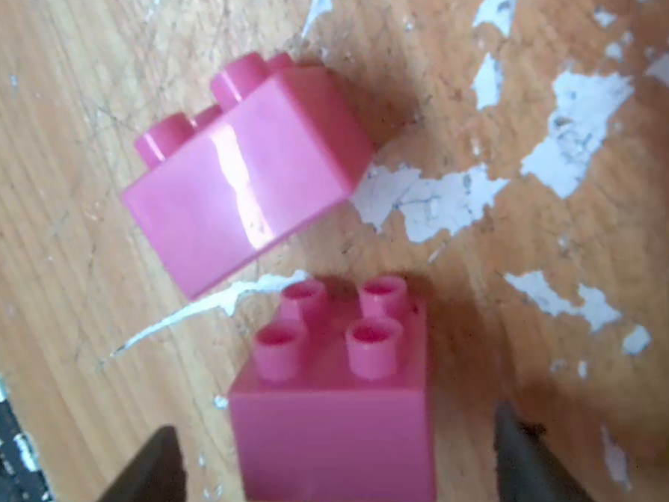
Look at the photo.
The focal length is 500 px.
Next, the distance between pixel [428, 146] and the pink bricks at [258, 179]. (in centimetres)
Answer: 3.9 cm
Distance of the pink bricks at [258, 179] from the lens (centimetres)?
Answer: 7.3 cm
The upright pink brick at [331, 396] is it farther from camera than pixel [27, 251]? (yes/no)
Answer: no
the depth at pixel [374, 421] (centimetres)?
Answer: 8.3 cm
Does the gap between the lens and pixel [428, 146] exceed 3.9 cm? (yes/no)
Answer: yes
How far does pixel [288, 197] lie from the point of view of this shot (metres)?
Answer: 0.073 m
